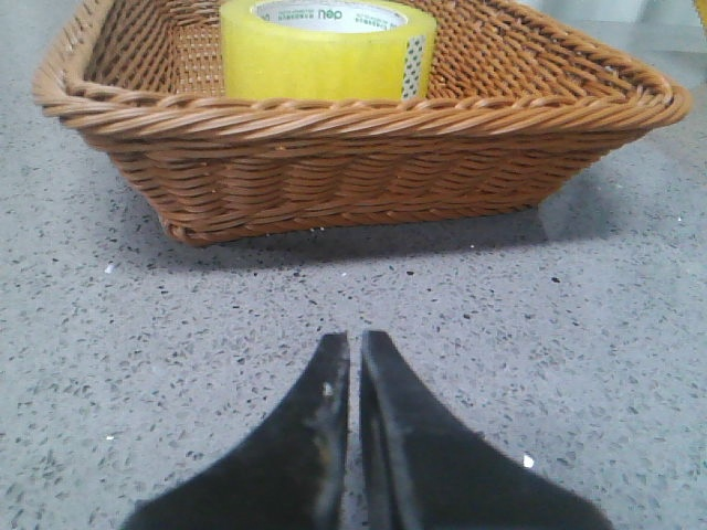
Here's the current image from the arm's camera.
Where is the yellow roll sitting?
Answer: The yellow roll of tape is in the brown woven basket.
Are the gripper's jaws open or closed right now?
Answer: The gripper looks closed, with its two dark jaws nearly touching.
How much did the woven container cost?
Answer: I can't tell its price from the photo.
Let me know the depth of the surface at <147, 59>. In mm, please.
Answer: 308 mm
